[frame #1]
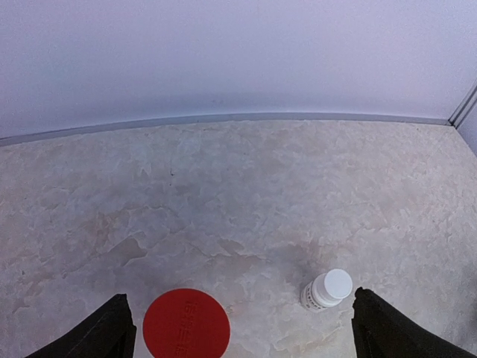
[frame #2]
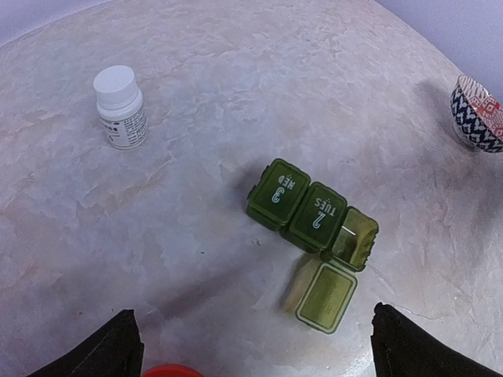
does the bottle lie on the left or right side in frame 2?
left
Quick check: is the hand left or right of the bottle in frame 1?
left
